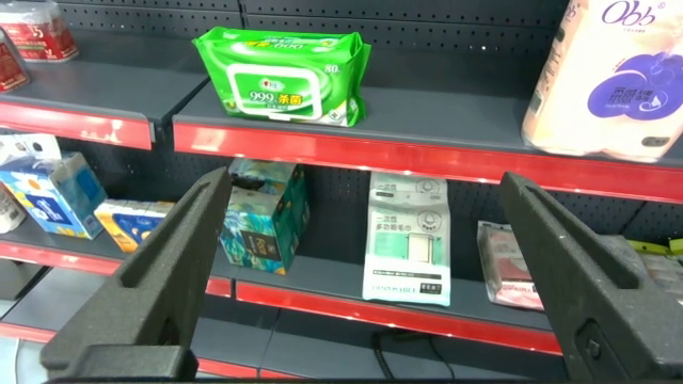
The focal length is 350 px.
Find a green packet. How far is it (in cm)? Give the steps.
Position in the image: (285, 75)
Opposite edges: (209, 73), (360, 80)
Span in the image = sqrt((360 - 209)**2 + (80 - 73)**2) = 151 px
Actual span ~ 17.8 cm
Distance from the camera = focal length * actual span / span in the image = 350 * 17.8 / 151 = 41.3 cm
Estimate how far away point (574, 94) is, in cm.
36.3
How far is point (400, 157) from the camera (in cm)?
42.6
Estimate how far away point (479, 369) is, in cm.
90.0
